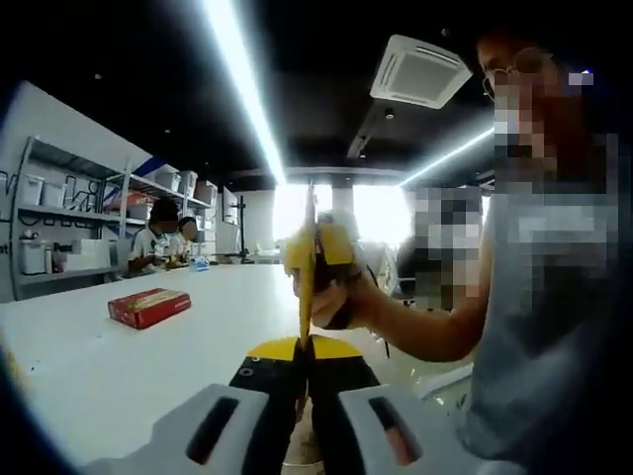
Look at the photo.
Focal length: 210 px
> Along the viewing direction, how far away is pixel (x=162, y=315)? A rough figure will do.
~0.4 m
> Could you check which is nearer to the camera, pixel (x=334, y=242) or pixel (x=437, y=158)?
Pixel (x=334, y=242)
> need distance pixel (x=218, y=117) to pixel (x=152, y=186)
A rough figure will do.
~1.4 m
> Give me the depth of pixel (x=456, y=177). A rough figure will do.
~4.2 m
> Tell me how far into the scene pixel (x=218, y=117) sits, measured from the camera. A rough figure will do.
~2.3 m
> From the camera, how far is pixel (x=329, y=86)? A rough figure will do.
~1.9 m
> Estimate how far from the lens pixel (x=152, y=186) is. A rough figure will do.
~2.3 m
